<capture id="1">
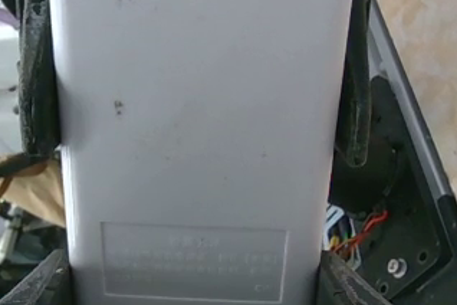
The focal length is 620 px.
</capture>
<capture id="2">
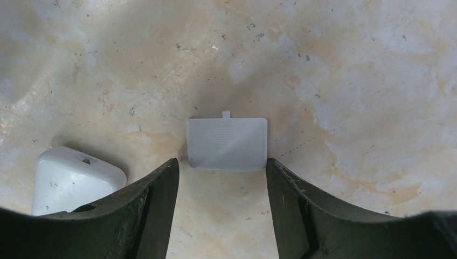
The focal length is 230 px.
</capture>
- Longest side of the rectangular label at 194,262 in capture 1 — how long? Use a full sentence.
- Measured end to end, the rectangular label at 194,262 in capture 1 is approximately 0.038 m.
